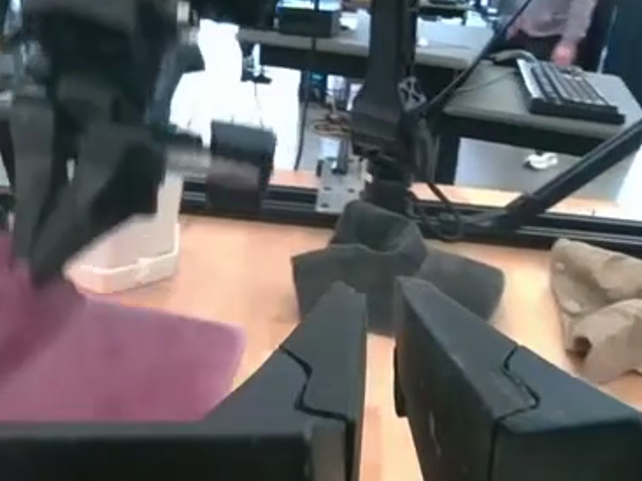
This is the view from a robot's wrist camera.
Tell me which way, left or right, the TCP should go for the grey hat located at (378, 251). Format: JSON
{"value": "right"}

What's the approach-axis offset to the grey hat located at (378, 251) from the fingertips, in centimetres? Format: JSON
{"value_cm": 37.6}

